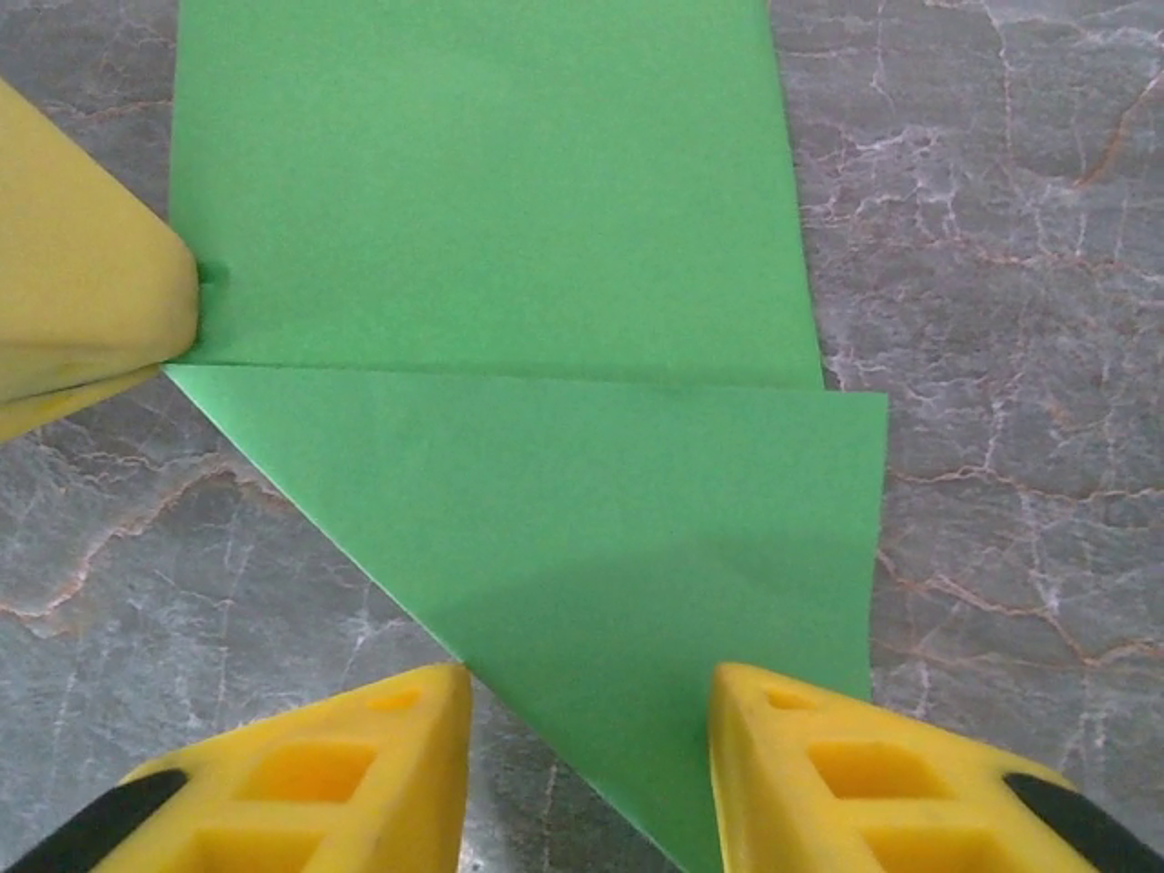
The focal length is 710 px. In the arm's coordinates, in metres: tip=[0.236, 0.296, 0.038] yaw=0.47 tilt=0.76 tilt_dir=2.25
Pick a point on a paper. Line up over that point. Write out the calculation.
Paper: at (548, 273)
Spot straight below the gripper: (613, 690)
Offset right in the image: about -0.011 m
Offset up in the image: about 0.071 m
Image right, in the arm's axes = (cos(yaw), sin(yaw)) = (cos(0.47), sin(0.47)) = (0.892, 0.453)
Image up, in the arm's axes = (-sin(yaw), cos(yaw)) = (-0.453, 0.892)
Move = offset right * image right + offset up * image up = -0.011 * (0.892, 0.453) + 0.071 * (-0.453, 0.892) = (-0.042, 0.058) m
Goal = tip + move = (0.236, 0.296) + (-0.042, 0.058) = (0.194, 0.354) m
Distance to move = sqrt((-0.042)^2 + 0.058^2) = 0.072 m
Lined up already (within 0.02 m)? 0.072 >= 0.02, so no
